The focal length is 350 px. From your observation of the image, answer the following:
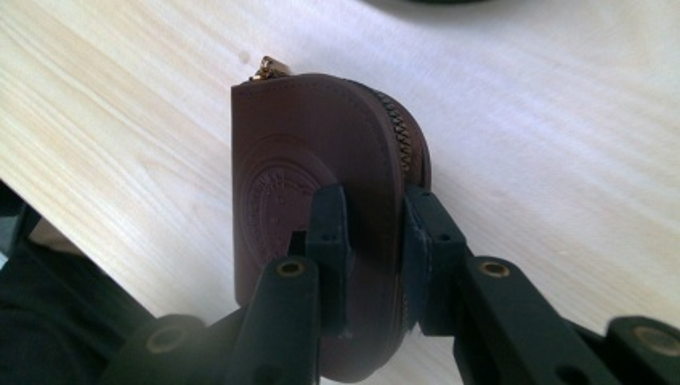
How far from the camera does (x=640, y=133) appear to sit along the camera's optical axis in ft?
0.45

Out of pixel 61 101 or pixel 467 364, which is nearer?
pixel 467 364

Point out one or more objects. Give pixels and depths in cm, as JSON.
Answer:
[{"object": "brown leather zip pouch", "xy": [297, 151], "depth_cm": 12.2}]

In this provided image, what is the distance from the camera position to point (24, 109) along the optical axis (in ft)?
0.69

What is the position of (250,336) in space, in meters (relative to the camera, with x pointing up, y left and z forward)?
(-0.022, 0.013, 0.052)

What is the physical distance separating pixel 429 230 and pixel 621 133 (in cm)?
11.4

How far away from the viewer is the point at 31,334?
0.26 meters

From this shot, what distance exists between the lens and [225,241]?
0.18 m

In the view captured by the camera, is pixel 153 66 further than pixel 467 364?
Yes

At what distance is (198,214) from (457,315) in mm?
154

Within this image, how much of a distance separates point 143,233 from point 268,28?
0.13 meters

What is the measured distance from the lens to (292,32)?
0.544 ft

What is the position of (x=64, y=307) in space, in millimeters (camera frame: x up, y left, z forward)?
(-87, 207, 261)

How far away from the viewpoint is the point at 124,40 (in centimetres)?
18.9

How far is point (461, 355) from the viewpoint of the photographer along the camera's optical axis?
0.228ft

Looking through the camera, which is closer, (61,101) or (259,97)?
(259,97)

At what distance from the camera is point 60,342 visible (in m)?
0.25
